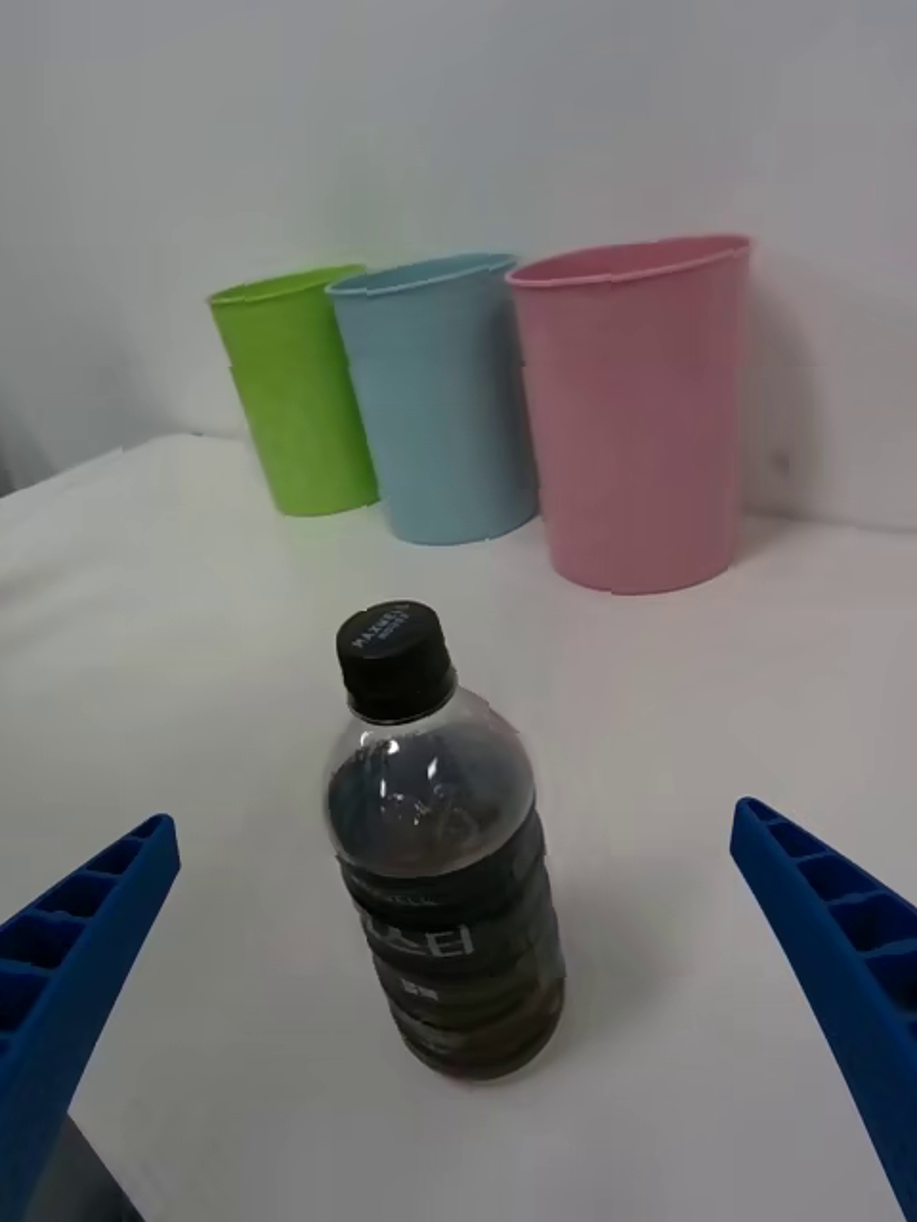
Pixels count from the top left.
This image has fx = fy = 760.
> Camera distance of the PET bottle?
Roughly 0.215 m.
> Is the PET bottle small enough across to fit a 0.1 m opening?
Yes.
